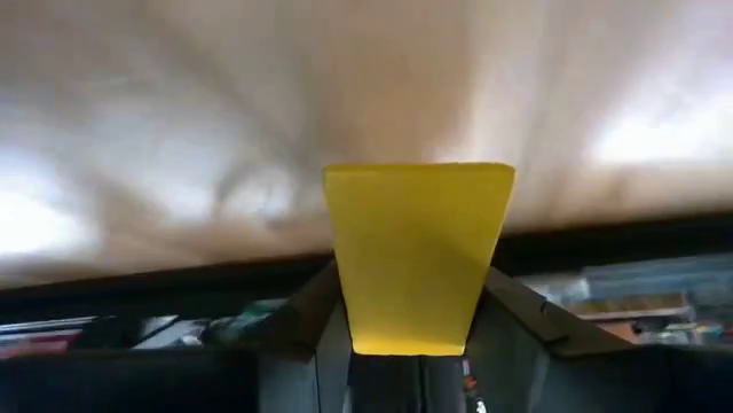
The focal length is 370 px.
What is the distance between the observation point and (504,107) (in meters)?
0.072

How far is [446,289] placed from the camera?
0.261ft

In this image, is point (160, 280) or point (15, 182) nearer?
point (15, 182)

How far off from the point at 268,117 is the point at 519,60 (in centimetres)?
4.6

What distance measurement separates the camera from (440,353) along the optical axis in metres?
0.096

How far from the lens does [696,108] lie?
2.98 inches

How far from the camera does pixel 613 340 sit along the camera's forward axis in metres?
0.060

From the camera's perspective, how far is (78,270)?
17.8 cm

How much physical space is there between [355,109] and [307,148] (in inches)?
0.70

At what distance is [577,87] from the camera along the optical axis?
0.222 ft

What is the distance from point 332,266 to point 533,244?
0.092 meters

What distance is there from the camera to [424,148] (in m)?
0.086

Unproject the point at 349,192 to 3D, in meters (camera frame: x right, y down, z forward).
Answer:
(-0.004, -0.003, 0.063)

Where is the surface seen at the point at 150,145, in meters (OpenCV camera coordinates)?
(-0.047, -0.013, 0.078)

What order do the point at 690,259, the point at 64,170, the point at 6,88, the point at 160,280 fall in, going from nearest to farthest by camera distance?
the point at 6,88, the point at 64,170, the point at 690,259, the point at 160,280

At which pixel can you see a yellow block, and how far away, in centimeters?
(418,252), 7.2 centimeters

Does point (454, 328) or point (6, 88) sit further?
point (454, 328)

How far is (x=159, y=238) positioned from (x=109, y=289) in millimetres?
86
